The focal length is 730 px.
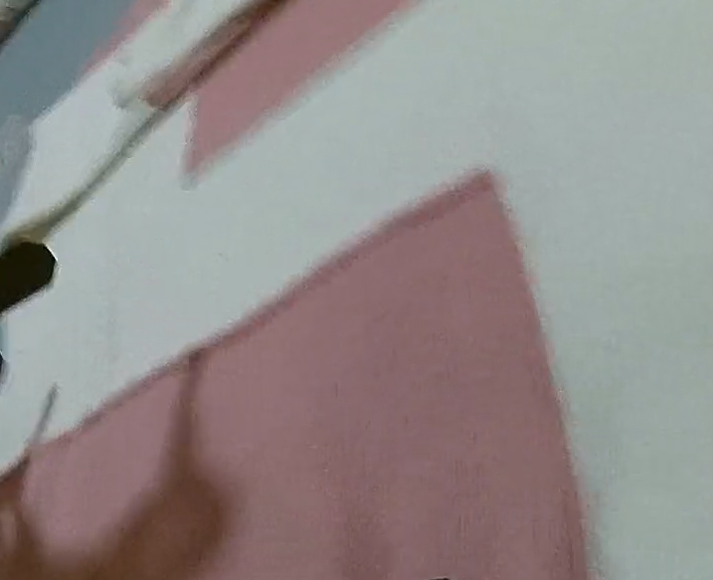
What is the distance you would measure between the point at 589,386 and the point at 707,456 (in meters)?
0.033

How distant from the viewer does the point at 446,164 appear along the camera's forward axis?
0.219 meters

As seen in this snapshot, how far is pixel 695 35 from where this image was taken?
17.6 cm

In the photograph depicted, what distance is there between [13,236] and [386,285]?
1.017 feet

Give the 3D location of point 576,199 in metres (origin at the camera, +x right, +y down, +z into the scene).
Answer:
(0.056, -0.024, 0.182)

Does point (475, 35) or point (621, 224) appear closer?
point (621, 224)

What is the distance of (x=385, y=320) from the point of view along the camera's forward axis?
0.681 ft

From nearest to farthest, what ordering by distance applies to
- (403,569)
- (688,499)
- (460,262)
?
1. (688,499)
2. (403,569)
3. (460,262)

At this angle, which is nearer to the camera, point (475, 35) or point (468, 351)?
point (468, 351)

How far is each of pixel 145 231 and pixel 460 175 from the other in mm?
181

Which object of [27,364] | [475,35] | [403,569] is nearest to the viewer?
[403,569]

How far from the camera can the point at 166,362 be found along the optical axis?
272mm

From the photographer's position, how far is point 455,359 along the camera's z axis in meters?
0.185

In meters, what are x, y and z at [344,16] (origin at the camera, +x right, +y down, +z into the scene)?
(0.000, -0.118, 0.306)

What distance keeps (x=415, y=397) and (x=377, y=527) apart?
0.112 feet

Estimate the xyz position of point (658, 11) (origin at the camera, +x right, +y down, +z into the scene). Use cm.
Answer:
(8.9, -8.0, 18.8)

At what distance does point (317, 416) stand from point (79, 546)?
12.2 cm

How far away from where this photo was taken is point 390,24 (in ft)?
0.913

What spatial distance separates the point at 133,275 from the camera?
1.070 ft

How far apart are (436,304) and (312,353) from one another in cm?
4.4

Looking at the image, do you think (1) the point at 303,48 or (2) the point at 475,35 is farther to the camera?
(1) the point at 303,48

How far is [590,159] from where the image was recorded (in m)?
0.183

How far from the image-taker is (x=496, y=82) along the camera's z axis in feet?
0.725
